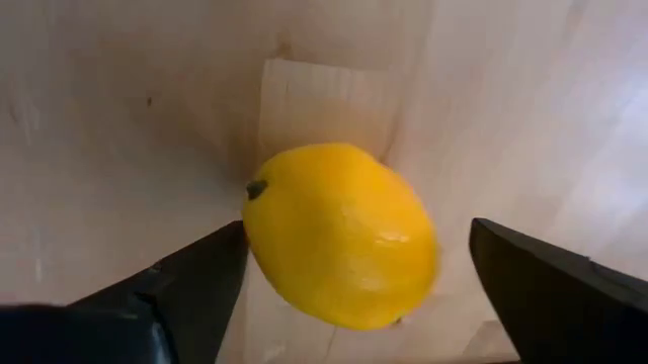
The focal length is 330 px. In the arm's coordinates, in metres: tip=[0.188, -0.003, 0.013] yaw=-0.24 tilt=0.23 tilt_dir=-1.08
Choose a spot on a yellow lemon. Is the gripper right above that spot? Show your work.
Yellow lemon: pixel (339, 235)
Going straight down, the gripper lands at: (355, 239)
Error right in the picture ≈ -0.010 m
Error up in the picture ≈ 0.018 m
Picture right, in the arm's axes = (cos(yaw), sin(yaw)) = (cos(-0.24), sin(-0.24)) = (0.971, -0.238)
Picture up, in the arm's axes = (-sin(yaw), cos(yaw)) = (0.238, 0.971)
Move = error right × picture right + error up × picture up = -0.010 × (0.971, -0.238) + 0.018 × (0.238, 0.971) = (-0.005, 0.020) m
Target = tip + move = (0.188, -0.003) + (-0.005, 0.020) = (0.183, 0.017) m
Length of the move = √((-0.005)² + 0.020²) = 0.021 m
Lined up (within 0.02 m)? 0.021 ≥ 0.02, so no
